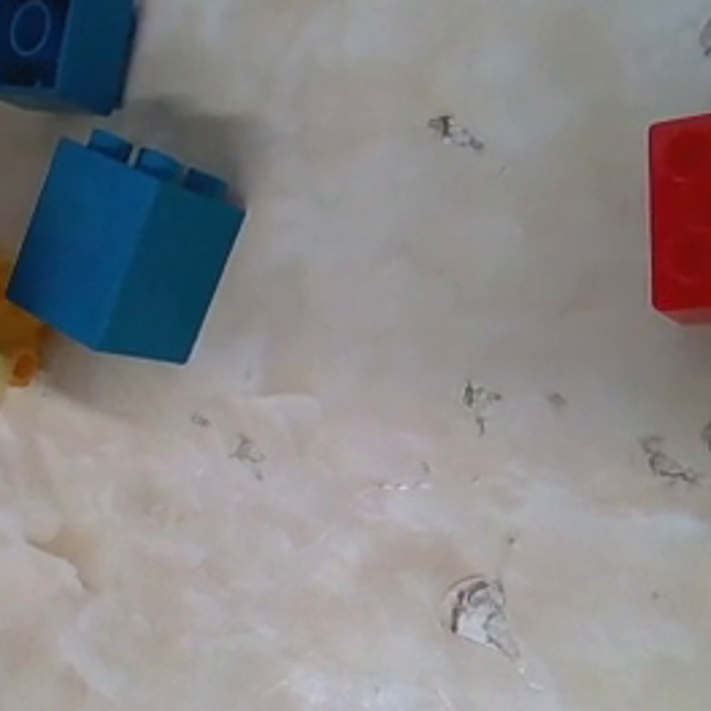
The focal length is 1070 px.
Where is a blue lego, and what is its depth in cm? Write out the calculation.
Pixel: (125, 247)
Edge pixels: (88, 344), (162, 155)
Size in pixels = sqrt((162 - 88)^2 + (344 - 155)^2) = 203 px
Real size: about 4.3 cm
Depth = focal length * real size / size in pixels = 1070 * 4.3 / 203 = 22.7 cm
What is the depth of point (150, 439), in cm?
25.6
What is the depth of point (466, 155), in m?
0.214
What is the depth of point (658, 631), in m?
0.190
